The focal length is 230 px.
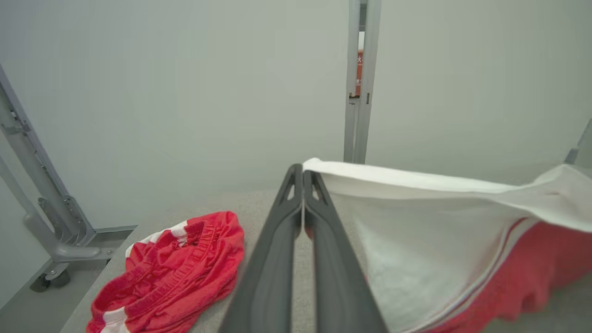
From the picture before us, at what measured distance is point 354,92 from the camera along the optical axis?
0.709 metres

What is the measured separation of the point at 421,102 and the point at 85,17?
3.255 feet

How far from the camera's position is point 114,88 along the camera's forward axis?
0.641 m

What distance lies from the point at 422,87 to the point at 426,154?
0.252 meters

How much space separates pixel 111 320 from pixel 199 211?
235mm

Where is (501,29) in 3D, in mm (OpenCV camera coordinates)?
(622, -390, 649)

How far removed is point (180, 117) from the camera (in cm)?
69.4

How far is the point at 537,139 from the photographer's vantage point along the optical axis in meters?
0.838

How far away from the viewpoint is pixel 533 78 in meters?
0.726

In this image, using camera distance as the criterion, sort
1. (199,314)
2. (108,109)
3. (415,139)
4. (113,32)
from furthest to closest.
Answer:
(415,139), (108,109), (113,32), (199,314)

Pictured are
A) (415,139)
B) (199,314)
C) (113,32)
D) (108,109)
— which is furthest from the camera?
(415,139)

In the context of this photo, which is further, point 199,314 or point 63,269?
point 63,269

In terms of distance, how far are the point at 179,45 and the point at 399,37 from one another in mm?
617

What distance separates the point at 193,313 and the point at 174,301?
2.6 centimetres

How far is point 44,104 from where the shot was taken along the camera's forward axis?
63.8 centimetres

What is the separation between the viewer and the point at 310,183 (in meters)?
0.095

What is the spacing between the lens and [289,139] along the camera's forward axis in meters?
0.759

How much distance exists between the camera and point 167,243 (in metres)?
0.342

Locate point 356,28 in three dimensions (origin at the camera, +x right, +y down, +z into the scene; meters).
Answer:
(0.172, -0.364, 0.629)

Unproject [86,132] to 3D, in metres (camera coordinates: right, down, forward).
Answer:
(-0.658, -0.080, 0.688)

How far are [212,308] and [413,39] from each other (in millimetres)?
786

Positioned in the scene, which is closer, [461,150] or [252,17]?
[252,17]
